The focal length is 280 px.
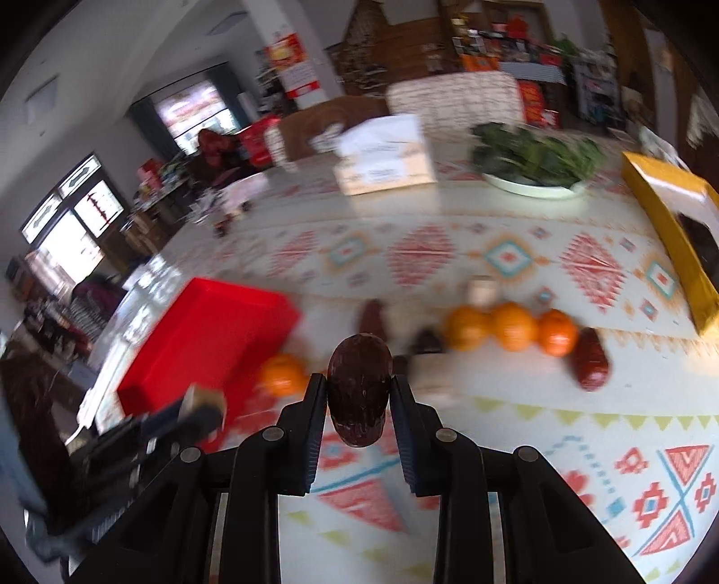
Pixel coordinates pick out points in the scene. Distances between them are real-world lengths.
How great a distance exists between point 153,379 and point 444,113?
0.959 metres

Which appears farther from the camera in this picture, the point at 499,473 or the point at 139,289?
the point at 139,289

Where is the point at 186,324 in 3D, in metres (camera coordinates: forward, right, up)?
(0.366, -0.257, -0.022)

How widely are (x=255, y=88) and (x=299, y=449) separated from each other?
765.2cm

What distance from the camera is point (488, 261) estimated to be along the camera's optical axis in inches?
9.51

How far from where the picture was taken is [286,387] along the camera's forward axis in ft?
0.686

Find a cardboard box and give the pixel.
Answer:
(387, 162)

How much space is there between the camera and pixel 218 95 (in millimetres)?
4460

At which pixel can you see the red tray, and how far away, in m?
(202, 342), 0.322 m

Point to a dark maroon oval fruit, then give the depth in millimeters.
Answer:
(358, 387), 108 millimeters

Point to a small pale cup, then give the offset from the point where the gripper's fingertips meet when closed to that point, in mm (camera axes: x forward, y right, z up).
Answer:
(481, 290), offset (61, 93, 51)

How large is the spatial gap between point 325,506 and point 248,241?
0.441m

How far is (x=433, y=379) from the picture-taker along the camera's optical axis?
170 mm

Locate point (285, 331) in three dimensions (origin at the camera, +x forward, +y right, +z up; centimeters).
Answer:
(26.5, -6.9, -2.1)

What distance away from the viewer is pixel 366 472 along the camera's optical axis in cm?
16.5

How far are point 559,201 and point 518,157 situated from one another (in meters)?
0.077

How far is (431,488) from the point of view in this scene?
0.065 m

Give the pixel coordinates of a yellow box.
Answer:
(674, 234)

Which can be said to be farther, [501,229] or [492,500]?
[501,229]

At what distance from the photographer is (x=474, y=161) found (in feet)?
1.105

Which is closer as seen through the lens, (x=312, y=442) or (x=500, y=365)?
(x=312, y=442)

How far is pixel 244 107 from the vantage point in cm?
502.7
